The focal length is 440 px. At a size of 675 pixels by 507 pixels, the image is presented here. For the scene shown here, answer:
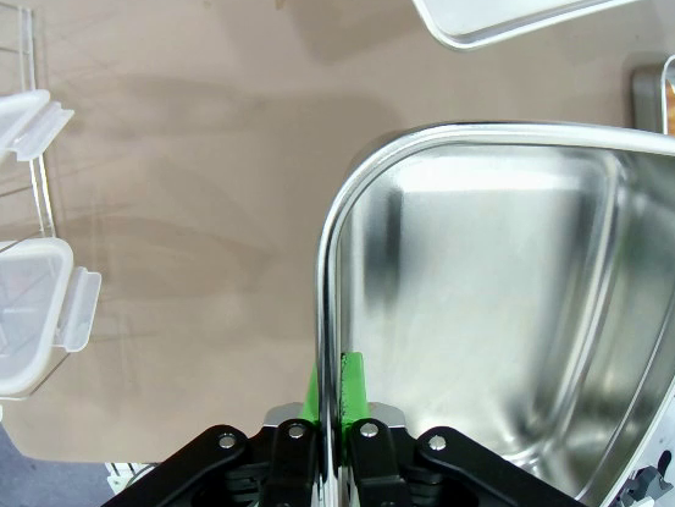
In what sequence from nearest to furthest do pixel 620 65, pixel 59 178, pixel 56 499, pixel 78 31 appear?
pixel 78 31
pixel 59 178
pixel 620 65
pixel 56 499

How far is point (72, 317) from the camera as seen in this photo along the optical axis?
0.24m

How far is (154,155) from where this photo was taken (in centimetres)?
31.8

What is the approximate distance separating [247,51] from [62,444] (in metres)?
0.44

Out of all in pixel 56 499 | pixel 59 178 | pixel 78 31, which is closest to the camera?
pixel 78 31

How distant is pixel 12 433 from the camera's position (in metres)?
0.38

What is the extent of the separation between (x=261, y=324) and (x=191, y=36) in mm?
243

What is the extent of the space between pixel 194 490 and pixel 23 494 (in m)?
2.12

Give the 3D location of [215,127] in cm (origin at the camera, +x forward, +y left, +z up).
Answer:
(31.8, 9.2, 9.6)

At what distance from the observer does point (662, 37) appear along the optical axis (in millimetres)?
338

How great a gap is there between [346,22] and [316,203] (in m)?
0.14

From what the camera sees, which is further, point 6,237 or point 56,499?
point 56,499

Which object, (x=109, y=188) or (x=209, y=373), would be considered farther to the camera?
(x=209, y=373)

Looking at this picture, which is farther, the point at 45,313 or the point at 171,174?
the point at 171,174

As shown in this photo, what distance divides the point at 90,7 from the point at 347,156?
243mm

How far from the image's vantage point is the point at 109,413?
0.38 m

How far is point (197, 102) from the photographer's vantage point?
1.019 feet

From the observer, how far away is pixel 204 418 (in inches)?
15.51

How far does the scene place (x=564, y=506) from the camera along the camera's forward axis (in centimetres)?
7.4

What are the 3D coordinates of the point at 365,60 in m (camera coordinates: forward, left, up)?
(0.318, -0.022, 0.148)

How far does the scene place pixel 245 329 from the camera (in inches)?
14.61

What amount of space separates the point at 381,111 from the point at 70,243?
0.28 m

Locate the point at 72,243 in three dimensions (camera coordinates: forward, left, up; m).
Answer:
(0.328, 0.223, 0.009)
